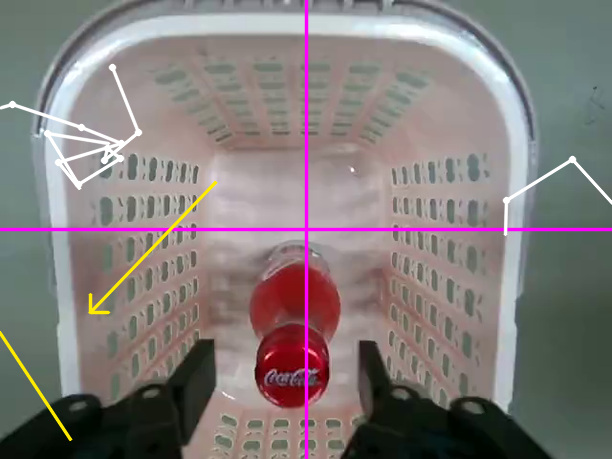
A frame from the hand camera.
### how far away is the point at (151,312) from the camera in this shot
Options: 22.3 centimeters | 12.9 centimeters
22.3 centimeters

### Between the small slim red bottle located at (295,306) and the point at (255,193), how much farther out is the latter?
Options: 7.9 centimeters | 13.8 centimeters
13.8 centimeters

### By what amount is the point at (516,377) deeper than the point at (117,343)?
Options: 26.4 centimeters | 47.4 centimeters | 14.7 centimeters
14.7 centimeters

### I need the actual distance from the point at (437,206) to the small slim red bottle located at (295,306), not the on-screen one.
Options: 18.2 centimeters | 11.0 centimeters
11.0 centimeters

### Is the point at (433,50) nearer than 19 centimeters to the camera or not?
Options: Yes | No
Yes

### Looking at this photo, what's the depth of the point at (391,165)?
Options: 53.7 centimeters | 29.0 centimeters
29.0 centimeters

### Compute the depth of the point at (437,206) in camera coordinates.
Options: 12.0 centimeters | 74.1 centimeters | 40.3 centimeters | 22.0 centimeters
22.0 centimeters

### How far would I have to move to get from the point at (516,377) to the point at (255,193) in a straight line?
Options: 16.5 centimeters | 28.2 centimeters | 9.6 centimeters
28.2 centimeters

